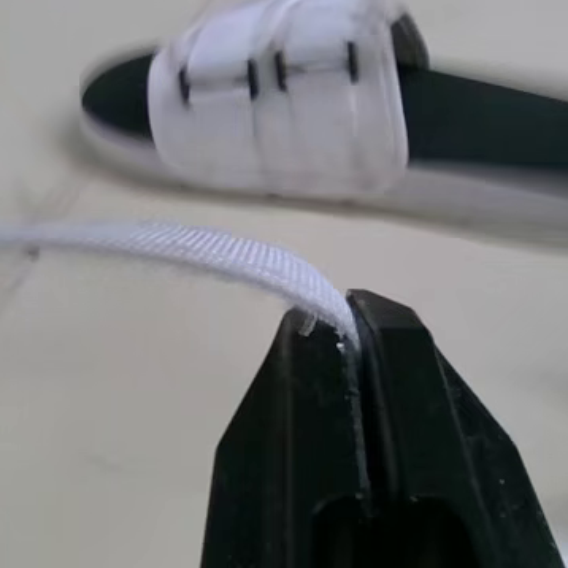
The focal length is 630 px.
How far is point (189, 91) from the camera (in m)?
0.26
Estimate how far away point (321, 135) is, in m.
0.25
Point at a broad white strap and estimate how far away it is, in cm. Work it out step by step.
Location: (276, 97)
Edges: (148, 92), (400, 92)
Size in pixels = 400 − 148 = 252 px
Real size ≈ 10.7 cm
Depth = focal length × real size / size in pixels = 630 × 10.7 / 252 = 26.8 cm
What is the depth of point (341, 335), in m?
0.08
